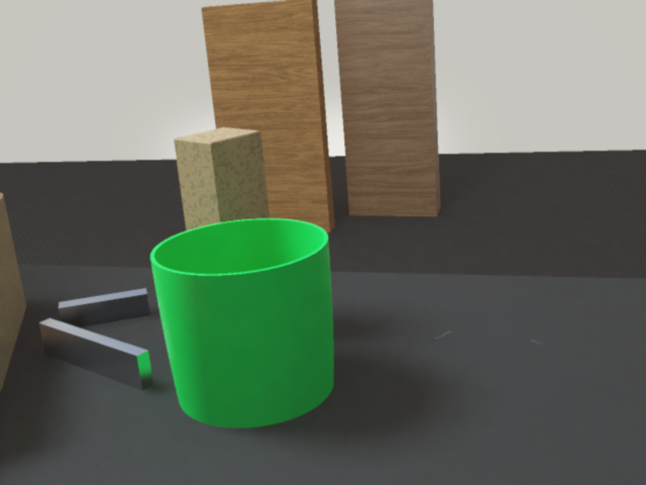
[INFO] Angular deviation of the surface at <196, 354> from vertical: 2°
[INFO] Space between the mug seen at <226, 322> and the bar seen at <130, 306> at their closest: 0.07m
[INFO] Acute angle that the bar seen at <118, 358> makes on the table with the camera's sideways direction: 38°
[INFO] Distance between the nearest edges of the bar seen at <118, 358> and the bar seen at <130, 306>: 0.03m
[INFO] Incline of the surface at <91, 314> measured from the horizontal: 90°
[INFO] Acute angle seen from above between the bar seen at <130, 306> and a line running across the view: 15°
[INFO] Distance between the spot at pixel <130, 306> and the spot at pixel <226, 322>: 0.20m
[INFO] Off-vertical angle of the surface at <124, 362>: 0°
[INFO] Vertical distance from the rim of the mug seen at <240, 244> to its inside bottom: 0.09m
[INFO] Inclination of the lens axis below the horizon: 18°
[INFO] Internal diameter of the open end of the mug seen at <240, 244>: 0.10m
